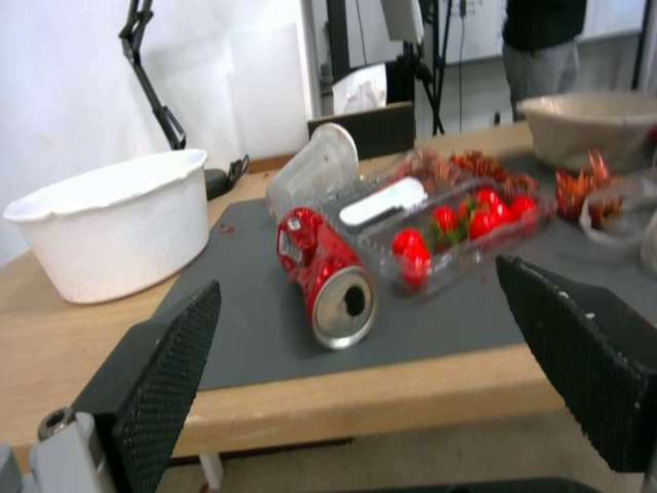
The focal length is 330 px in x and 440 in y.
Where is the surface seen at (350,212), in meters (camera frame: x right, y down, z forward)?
(0.027, -0.036, 0.420)

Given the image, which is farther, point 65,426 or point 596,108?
point 596,108

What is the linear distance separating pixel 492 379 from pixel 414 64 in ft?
6.848

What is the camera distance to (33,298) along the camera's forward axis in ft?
1.389

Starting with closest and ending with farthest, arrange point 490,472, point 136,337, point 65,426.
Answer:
point 65,426, point 136,337, point 490,472

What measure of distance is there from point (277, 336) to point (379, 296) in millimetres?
97

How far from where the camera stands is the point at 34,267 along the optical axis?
511mm

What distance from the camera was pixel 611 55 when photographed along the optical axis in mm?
2890

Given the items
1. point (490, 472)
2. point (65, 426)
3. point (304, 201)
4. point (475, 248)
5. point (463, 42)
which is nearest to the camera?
point (65, 426)

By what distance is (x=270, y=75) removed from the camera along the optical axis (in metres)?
0.750

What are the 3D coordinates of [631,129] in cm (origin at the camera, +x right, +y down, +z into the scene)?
(36.7, -11.1, 40.4)

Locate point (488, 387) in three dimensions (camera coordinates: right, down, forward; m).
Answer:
(0.103, 0.066, 0.216)

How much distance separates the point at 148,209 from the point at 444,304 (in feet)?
1.033

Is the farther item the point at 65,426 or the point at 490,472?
the point at 490,472

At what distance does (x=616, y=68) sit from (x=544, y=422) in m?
3.043

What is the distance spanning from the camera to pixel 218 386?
25.1 cm

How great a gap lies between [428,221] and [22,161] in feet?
3.340

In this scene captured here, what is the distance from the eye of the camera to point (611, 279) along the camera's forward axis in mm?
280

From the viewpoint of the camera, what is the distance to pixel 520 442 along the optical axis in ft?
3.484

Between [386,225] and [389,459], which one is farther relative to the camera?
[389,459]

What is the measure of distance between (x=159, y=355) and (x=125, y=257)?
0.341 metres

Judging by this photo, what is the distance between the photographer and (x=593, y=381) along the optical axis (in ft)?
0.252

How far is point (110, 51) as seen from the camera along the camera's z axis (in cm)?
76.6
